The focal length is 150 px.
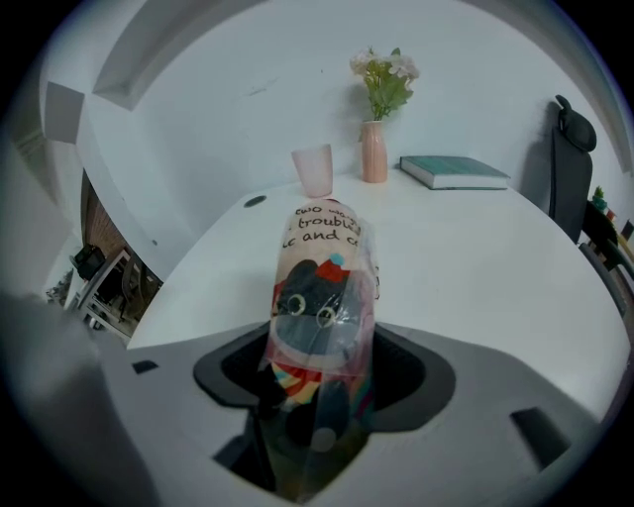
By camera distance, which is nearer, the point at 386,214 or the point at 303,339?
the point at 303,339

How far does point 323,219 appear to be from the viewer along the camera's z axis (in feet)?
0.348

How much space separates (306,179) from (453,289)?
11.58 inches

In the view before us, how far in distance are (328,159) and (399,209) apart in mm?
162

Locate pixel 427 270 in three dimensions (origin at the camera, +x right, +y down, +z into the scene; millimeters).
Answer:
(114, 21, 134)

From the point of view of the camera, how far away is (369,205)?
0.246 metres

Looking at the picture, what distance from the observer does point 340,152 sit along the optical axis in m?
0.375

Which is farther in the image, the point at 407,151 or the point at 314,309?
the point at 407,151

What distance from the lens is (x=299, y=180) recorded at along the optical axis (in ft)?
1.435

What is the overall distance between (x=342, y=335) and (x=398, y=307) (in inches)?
2.87

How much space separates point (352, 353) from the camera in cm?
7.1

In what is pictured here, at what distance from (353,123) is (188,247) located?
87.7 centimetres

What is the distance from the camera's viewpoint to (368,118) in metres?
0.304

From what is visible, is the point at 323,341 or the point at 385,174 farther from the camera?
the point at 385,174

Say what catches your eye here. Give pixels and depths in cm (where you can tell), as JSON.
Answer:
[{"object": "table", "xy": [475, 258]}, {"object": "umbrella", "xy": [322, 288], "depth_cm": 8.3}]

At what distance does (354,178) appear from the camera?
0.354 metres

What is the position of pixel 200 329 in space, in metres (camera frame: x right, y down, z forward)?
(-0.134, 0.091, 0.134)

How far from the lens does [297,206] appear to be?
0.985ft
